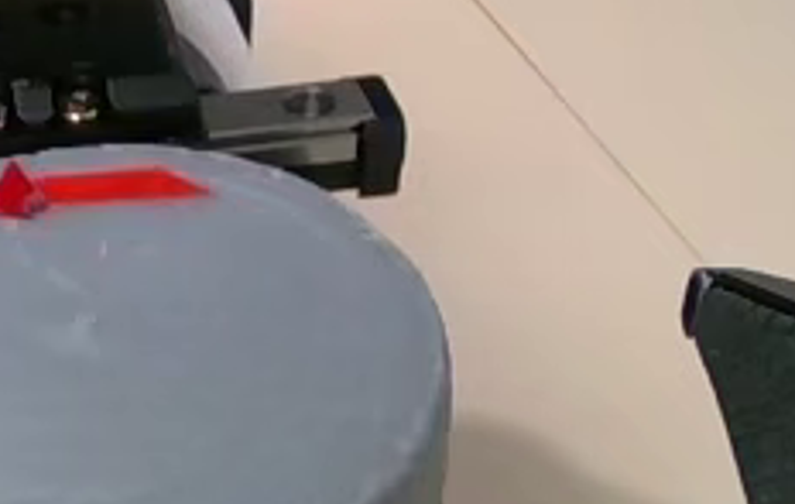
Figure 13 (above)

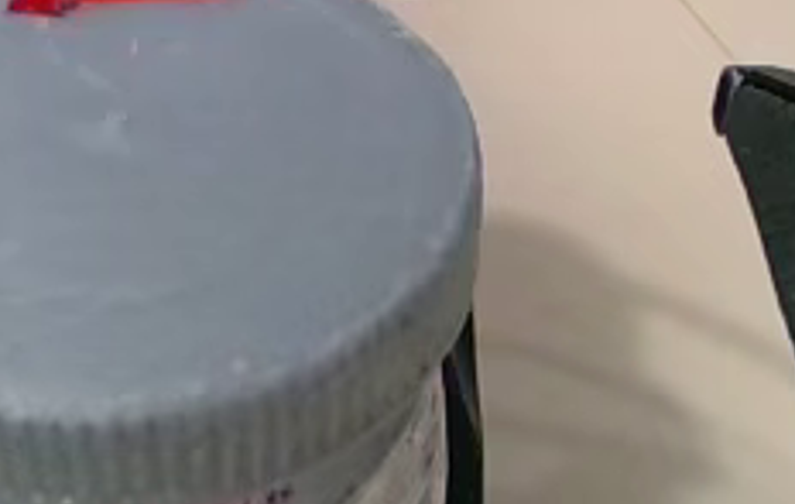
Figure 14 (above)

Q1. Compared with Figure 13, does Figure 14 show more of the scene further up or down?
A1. down

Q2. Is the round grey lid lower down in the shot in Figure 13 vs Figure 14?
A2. yes

